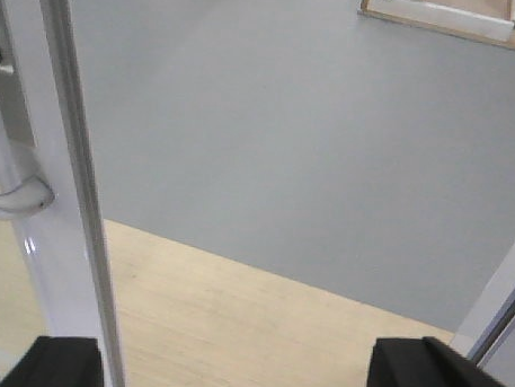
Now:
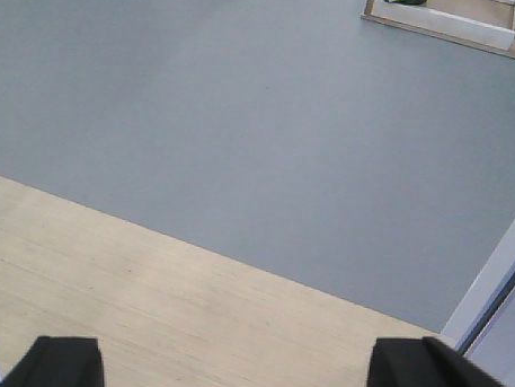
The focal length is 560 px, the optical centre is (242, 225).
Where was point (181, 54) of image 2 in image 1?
[179, 56]
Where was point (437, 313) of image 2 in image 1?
[447, 311]
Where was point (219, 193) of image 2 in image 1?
[221, 195]
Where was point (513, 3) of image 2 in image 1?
out of view
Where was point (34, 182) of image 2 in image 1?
hidden
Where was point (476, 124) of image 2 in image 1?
[476, 117]
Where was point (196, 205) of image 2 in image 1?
[199, 208]
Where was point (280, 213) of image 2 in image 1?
[282, 213]
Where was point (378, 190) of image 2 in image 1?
[380, 186]
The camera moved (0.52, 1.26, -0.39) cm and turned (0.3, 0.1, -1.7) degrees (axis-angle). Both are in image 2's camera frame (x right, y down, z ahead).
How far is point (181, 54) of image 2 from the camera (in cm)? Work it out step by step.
In image 1: (179, 56)
Lens distortion: small
Without the rotation = (179, 56) rotated by (-0.3, -0.1, 1.7) degrees = (183, 57)
Parallax in y = 57 - 54 = 3 px, too small to triangulate
Depth by eye ≈ 210.2 cm
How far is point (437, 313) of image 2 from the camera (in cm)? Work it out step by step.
In image 1: (447, 311)
Lens distortion: small
Without the rotation = (447, 311) rotated by (-0.3, -0.1, 1.7) degrees = (443, 320)
Parallax in y = 320 - 313 = 7 px, too small to triangulate
Depth by eye ≈ 138.5 cm
